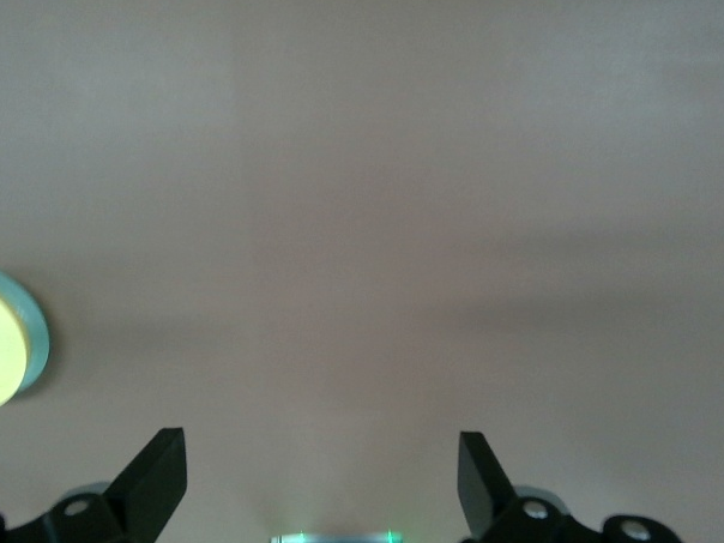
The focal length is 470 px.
Looking at this photo, what's the depth of pixel <296, 500> in cm? Return JSON.
Answer:
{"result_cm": 65.6}
Distance from pixel <29, 428> to pixel <513, 79> in cm? Return JSON.
Answer:
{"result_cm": 76.1}
how far is pixel <614, 42> from pixel <369, 191> in real life
(Unit: cm) Return JSON.
Answer:
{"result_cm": 30.6}
How much distance lies between pixel <149, 174> and pixel <296, 500>, point to point in cm? Return JSON.
Answer:
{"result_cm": 48.1}
Which of these is closer to the viewer: pixel <513, 79> or pixel <29, 428>? Return JSON.
Answer:
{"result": "pixel <513, 79>"}
